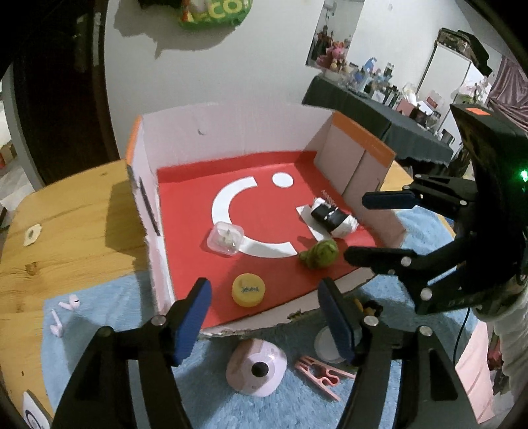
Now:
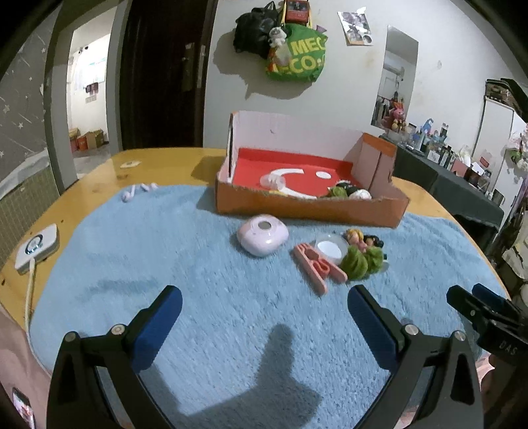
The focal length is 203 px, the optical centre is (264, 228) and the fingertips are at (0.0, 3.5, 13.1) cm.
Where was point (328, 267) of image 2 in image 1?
[338, 377]
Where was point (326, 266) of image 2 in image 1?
[335, 377]
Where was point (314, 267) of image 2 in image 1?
[324, 384]
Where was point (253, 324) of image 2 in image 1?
out of view
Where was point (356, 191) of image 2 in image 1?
[342, 224]
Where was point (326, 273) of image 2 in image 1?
[337, 384]
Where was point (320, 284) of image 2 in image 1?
[334, 396]
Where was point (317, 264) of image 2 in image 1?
[326, 380]
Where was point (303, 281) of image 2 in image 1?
[315, 394]
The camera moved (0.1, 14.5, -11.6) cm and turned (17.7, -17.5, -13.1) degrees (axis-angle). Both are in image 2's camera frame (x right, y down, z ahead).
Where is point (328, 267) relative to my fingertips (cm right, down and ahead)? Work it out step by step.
Same point in image 1: (338, 377)
Lens distortion: too large to triangulate
Depth ~ 18.5 cm
Right of the camera ~ 6.1 cm
Down from the camera ~ 3.7 cm
Offset = (right, down, depth) - fingertips = (6.1, 3.7, 18.5) - (0.0, 3.5, 13.1) = (6.1, 0.2, 5.4) cm
Between the fingers? no
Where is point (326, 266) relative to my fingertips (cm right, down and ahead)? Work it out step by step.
Same point in image 1: (335, 377)
Lens distortion: too large to triangulate
Depth ~ 18.6 cm
Right of the camera ~ 5.9 cm
Down from the camera ~ 3.6 cm
Offset = (right, down, depth) - fingertips = (5.9, 3.6, 18.6) - (0.0, 3.5, 13.1) = (5.9, 0.1, 5.5) cm
Between the fingers? no
